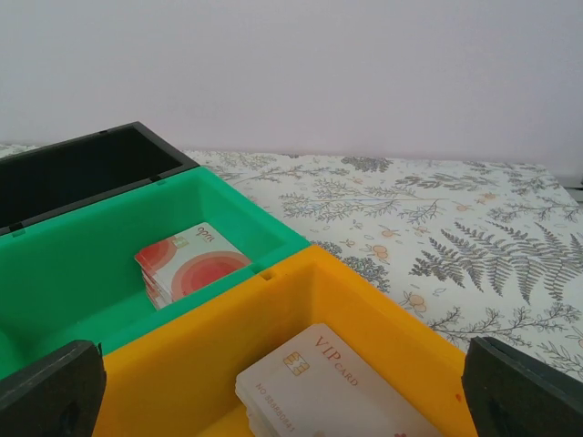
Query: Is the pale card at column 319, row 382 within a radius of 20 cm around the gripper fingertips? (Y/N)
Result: Y
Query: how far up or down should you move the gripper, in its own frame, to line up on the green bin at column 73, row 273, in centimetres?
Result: down: 6.5 cm
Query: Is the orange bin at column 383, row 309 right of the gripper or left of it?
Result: right
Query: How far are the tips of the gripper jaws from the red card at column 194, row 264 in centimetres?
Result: 17.1 cm
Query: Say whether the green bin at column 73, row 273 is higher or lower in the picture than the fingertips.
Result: higher
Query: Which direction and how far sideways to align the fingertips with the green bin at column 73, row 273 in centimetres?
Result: left: 13.7 cm
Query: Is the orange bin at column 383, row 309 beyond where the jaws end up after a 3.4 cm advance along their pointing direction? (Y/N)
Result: Y
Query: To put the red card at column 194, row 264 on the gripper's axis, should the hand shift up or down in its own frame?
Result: down
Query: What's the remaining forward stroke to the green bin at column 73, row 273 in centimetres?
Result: 13.5 cm
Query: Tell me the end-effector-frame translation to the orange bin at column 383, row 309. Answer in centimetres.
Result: right: 4.3 cm; down: 3.9 cm; forward: 7.0 cm
